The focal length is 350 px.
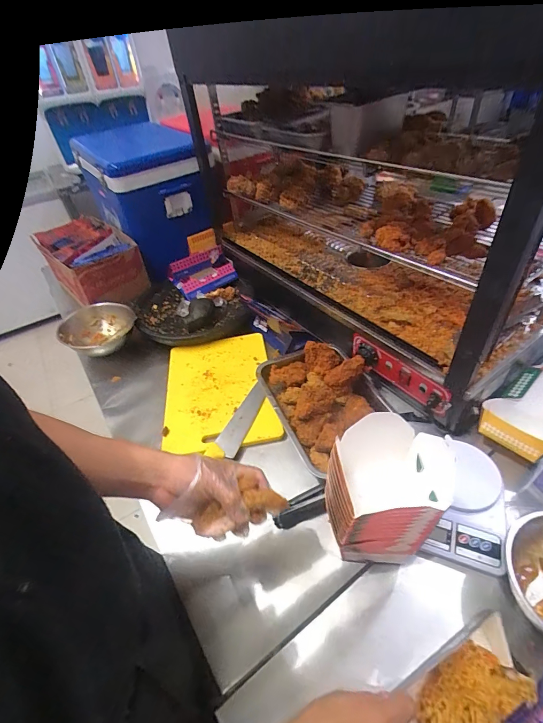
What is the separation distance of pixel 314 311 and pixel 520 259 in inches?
18.31

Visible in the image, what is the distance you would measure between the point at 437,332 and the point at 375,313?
13.1 cm

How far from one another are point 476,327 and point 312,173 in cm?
67.8

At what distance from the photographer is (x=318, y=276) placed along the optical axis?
89.9 cm

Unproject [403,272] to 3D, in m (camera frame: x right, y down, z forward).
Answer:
(0.323, -0.218, 0.858)

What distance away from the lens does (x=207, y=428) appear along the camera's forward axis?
28.69 inches

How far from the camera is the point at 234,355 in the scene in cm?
88.7

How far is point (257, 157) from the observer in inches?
37.07

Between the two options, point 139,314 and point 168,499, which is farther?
point 139,314

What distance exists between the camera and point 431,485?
45.3 cm

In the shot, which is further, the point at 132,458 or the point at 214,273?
the point at 214,273

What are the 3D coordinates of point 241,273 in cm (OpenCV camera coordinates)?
(-9.2, -26.8, 106.1)

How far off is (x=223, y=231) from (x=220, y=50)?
0.453 m

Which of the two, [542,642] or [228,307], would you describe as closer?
[542,642]

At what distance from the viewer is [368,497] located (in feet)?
1.568

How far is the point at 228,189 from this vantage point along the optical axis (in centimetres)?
99.8

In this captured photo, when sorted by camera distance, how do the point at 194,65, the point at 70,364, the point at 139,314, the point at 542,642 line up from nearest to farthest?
the point at 542,642 → the point at 194,65 → the point at 70,364 → the point at 139,314

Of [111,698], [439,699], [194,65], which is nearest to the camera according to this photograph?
[111,698]

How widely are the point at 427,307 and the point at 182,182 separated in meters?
0.739

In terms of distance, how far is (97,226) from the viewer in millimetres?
1094

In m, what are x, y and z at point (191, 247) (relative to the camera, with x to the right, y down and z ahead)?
(-0.252, -0.357, 1.094)

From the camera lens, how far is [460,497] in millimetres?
551

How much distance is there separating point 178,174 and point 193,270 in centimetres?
26.1
